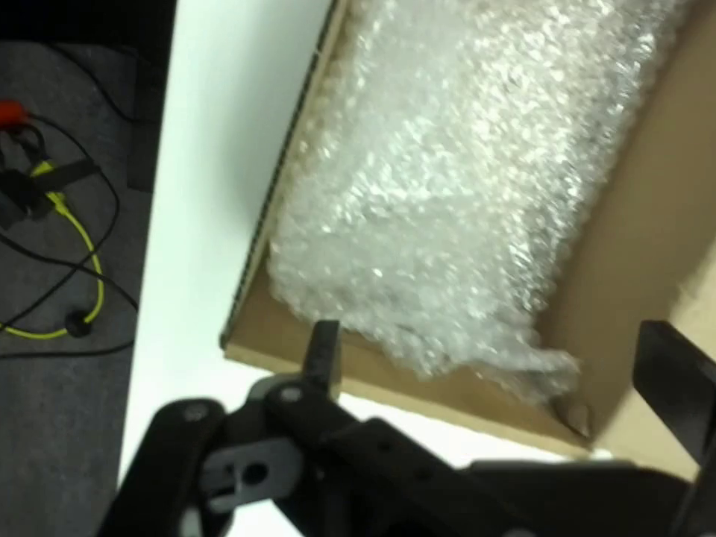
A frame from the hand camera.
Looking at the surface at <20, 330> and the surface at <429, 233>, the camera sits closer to the surface at <429, 233>.
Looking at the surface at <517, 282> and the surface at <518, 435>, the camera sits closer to the surface at <518, 435>.
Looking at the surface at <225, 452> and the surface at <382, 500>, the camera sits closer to the surface at <382, 500>.
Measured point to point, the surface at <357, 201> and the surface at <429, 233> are 43 mm apart.
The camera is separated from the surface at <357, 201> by 293 mm.
